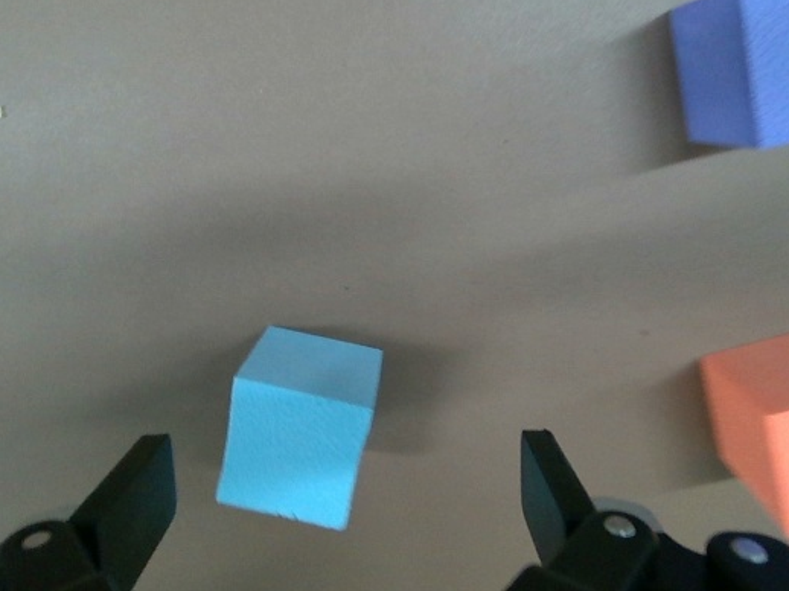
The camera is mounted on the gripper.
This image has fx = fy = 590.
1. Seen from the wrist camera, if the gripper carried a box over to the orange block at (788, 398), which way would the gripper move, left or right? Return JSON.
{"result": "right"}
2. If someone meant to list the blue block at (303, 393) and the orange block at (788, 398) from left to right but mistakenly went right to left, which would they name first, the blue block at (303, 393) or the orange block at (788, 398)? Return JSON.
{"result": "the orange block"}
